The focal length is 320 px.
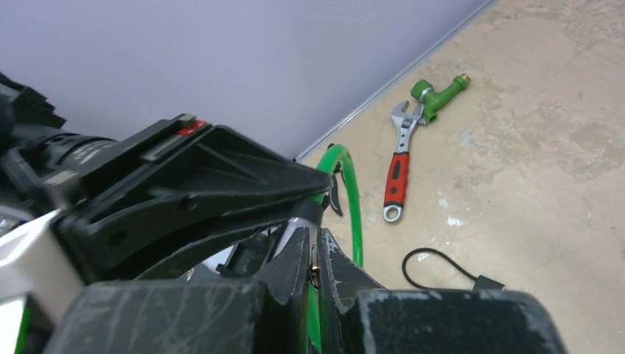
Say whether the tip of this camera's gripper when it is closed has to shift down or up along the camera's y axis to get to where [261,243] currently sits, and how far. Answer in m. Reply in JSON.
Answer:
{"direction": "down", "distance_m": 0.068}

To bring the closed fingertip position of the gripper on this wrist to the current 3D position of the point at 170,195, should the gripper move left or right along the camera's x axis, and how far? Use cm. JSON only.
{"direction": "left", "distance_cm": 6.8}

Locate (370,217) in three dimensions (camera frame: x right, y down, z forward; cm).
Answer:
(9.1, 6.4, 56.2)

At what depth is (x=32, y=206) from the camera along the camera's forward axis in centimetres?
17.2

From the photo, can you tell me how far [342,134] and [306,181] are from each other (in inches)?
20.97

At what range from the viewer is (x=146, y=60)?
0.548 m

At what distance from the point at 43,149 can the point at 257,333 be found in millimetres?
209

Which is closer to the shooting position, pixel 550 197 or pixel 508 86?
pixel 550 197

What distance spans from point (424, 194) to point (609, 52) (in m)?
0.347

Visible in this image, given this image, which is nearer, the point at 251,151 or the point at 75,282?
the point at 75,282

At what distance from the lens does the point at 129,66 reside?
21.43 inches

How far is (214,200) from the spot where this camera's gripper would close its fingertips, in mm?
54

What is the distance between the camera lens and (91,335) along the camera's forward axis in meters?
0.029

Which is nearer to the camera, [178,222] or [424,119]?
[178,222]

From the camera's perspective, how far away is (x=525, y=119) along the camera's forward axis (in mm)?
499

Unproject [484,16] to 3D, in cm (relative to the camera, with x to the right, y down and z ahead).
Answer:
(34.1, -33.8, 65.0)

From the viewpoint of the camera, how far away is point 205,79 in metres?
0.605

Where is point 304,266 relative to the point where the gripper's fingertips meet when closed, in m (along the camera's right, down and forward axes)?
(-0.002, -0.001, -0.053)

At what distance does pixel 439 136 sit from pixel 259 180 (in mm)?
468

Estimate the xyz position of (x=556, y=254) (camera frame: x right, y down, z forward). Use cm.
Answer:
(29.7, 9.2, 39.5)

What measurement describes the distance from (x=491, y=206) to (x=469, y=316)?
49.3cm

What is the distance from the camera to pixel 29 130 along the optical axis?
185 mm

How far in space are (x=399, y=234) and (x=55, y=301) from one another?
0.454m

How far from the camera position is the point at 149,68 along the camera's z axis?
1.830ft

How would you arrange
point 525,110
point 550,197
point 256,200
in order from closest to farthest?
point 256,200
point 550,197
point 525,110

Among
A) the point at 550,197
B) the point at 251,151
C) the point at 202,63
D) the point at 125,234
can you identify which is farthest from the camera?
the point at 202,63

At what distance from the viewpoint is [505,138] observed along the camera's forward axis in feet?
1.648
